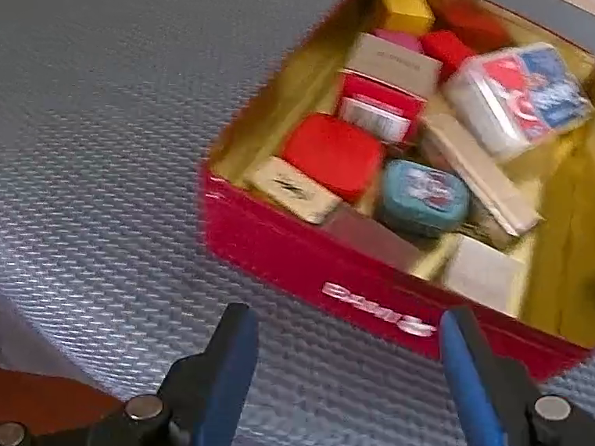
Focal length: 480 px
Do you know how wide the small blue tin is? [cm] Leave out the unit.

4.5

